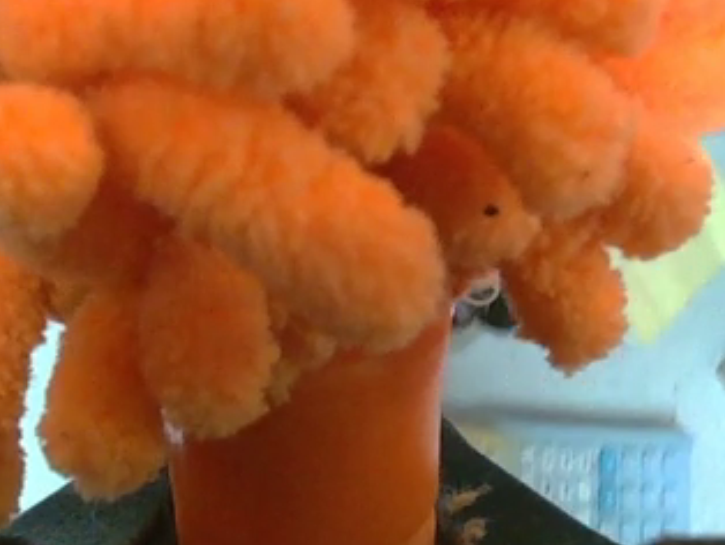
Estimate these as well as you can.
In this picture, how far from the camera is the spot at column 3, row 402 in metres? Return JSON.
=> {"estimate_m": 0.065}
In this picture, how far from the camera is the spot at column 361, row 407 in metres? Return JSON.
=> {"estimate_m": 0.071}
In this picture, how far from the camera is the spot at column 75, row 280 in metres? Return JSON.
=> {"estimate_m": 0.059}
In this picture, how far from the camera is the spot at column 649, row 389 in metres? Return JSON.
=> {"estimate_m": 0.387}
